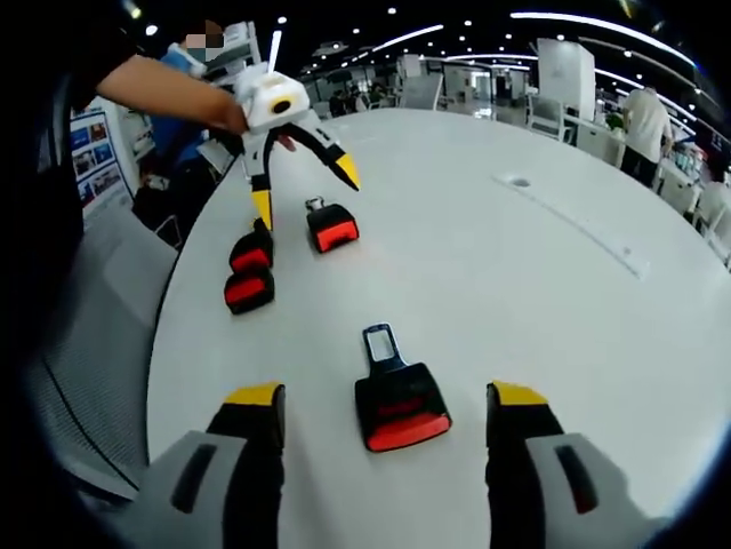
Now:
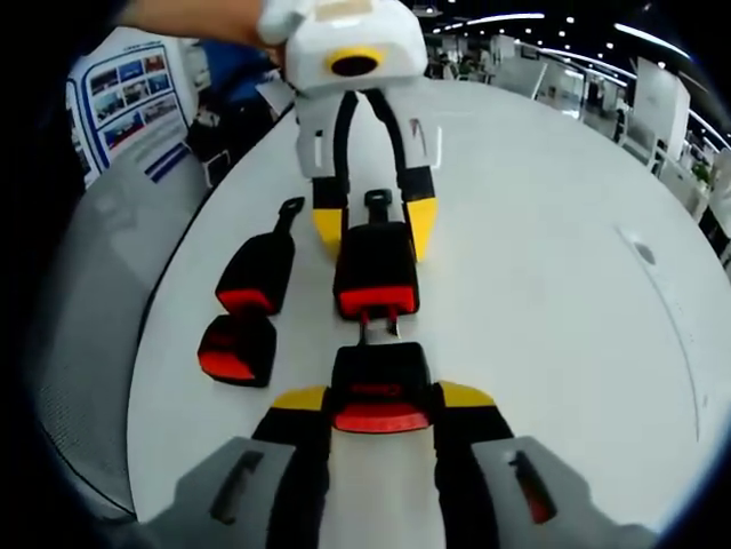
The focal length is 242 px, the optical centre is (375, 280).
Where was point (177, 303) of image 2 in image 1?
[188, 299]
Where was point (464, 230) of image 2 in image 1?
[377, 203]
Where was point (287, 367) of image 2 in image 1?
[287, 290]
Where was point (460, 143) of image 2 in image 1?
[371, 158]
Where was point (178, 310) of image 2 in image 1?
[191, 302]
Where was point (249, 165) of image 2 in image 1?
[214, 209]
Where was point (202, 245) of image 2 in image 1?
[197, 262]
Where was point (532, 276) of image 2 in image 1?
[425, 211]
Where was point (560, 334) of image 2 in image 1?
[450, 230]
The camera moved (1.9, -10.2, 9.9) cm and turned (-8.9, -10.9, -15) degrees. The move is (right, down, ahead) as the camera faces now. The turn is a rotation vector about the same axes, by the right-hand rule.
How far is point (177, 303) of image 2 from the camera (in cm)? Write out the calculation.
Same point in image 1: (188, 299)
Lens distortion: too large to triangulate
Depth by eye ~ 19.5 cm
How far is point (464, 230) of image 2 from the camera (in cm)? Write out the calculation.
Same point in image 1: (377, 203)
Lens distortion: small
With the camera's turn undone = (377, 203) rotated by (8.9, 10.9, 15) degrees = (452, 166)
Shift in y = 166 - 230 = -64 px
Pixels from centre = 166 - 280 = -114 px
Depth = (focal length * move down - pixels from centre * move ahead) / shift = (242 * (-10.2) - (-114) * 9.9) / (-64) = (-2468.4 - (-1128.6)) / (-64) = -1339.8 / (-64) = 20.9 cm
